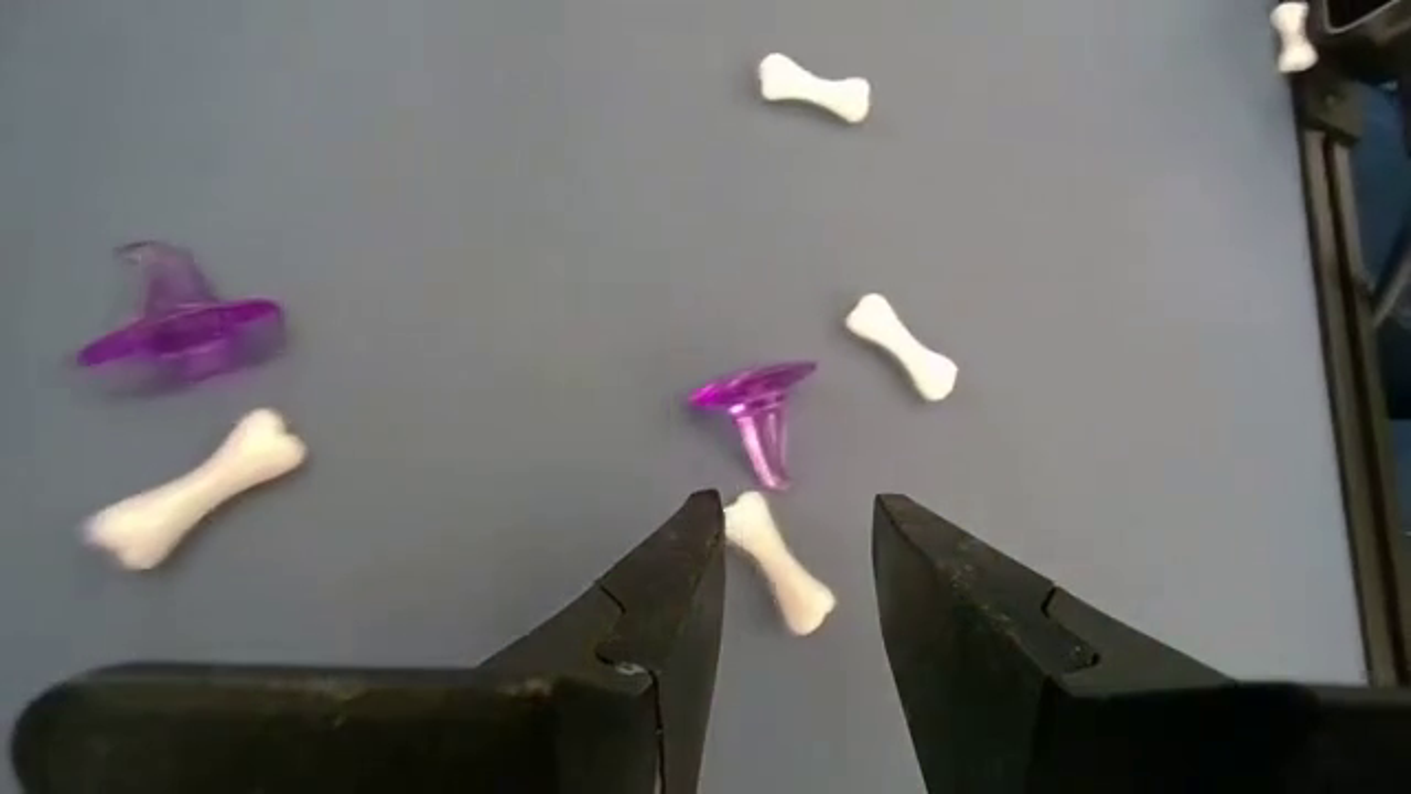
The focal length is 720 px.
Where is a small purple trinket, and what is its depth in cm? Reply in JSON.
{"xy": [746, 393], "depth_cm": 12.4}
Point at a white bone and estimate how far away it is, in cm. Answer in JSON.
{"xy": [144, 526], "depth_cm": 9.0}
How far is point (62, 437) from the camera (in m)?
0.09
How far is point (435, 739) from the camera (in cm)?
3.6
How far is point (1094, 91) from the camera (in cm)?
19.1
